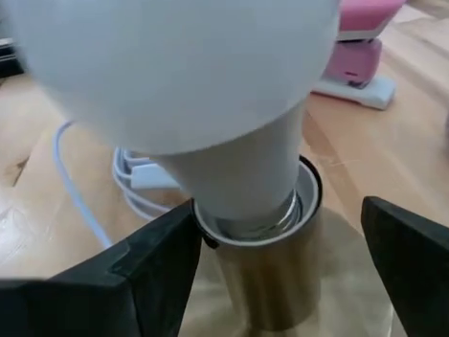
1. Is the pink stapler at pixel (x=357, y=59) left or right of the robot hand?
Pretty sure it's right.
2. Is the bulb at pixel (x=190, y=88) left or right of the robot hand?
Pretty sure it's left.
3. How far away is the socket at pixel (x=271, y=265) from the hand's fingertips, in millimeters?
The gap is 21 mm.
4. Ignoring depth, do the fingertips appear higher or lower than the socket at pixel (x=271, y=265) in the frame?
In the frame, the fingertips appear higher than the socket at pixel (x=271, y=265).
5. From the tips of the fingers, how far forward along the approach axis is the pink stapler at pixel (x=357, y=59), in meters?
The pink stapler at pixel (x=357, y=59) is 0.135 m ahead.
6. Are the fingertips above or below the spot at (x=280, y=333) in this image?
In the image, the fingertips are above the spot at (x=280, y=333).
